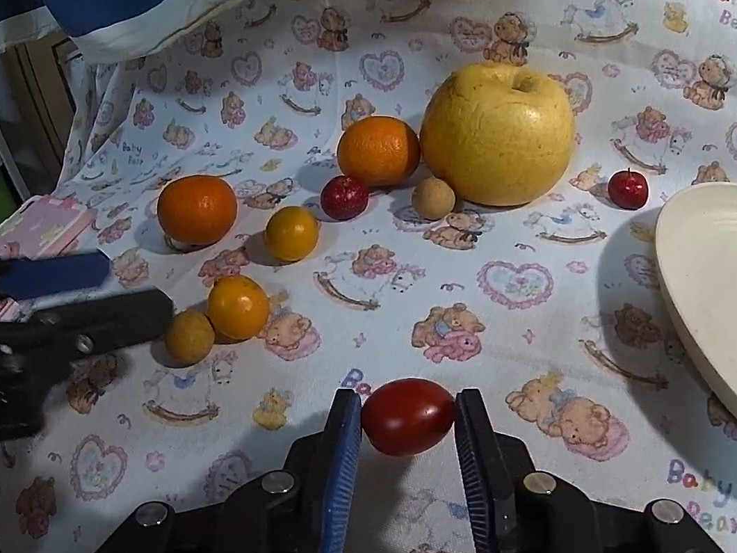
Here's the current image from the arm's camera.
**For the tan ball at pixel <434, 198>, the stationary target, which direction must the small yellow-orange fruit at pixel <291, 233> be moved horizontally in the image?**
Right.

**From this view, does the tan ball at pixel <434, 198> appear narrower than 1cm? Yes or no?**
No.

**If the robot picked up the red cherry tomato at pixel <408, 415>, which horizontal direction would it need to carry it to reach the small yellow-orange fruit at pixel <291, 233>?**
Left.

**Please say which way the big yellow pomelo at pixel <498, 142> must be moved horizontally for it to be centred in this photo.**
Left.

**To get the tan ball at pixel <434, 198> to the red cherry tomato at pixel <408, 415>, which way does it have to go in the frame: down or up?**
Down.

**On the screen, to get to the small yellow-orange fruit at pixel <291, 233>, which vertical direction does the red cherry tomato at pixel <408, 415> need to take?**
Up.

